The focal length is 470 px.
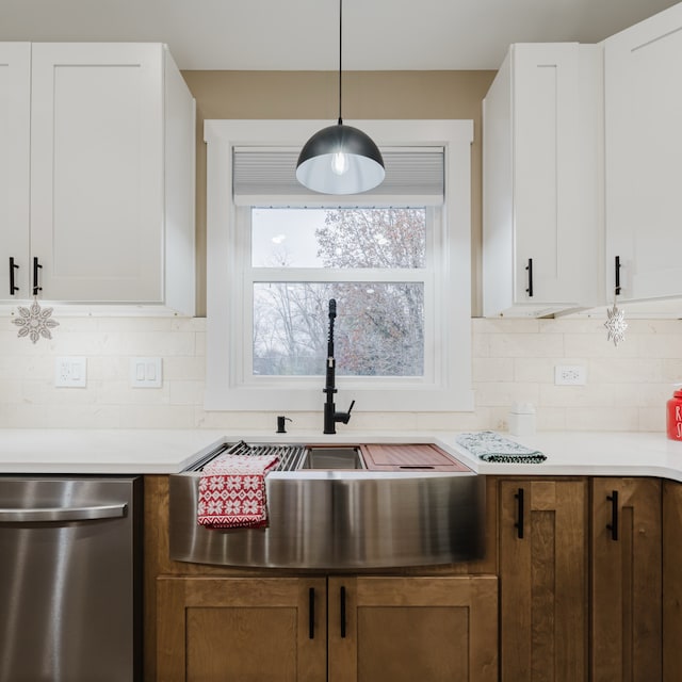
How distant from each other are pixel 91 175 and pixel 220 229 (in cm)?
56

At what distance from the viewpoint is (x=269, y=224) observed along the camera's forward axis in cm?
227

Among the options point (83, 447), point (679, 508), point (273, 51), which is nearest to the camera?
point (679, 508)

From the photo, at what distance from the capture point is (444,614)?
1452 millimetres

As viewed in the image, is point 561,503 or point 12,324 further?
point 12,324

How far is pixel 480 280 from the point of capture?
2172mm

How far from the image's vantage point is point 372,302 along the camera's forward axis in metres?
2.25

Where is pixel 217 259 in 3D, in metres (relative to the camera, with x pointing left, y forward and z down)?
(0.56, 2.15, -0.37)

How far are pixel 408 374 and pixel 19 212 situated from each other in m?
1.72

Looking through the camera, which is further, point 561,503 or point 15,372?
point 15,372

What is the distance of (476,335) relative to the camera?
216 cm

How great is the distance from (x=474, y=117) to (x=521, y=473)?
1592 mm

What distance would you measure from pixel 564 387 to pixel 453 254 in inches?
30.5

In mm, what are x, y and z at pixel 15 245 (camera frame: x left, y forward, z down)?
(1218, 1776, -357)

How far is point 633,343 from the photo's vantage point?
2.12m

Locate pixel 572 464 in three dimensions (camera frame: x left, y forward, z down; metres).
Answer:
(-0.72, 1.48, 0.38)

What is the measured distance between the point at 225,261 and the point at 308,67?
37.8 inches

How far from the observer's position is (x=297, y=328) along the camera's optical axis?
226 cm

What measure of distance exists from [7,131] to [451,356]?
6.48ft

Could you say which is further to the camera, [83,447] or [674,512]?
[83,447]

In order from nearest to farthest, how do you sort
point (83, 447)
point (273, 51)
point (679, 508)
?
point (679, 508) < point (83, 447) < point (273, 51)

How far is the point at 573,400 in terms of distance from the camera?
2.12 m

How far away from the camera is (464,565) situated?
148 centimetres
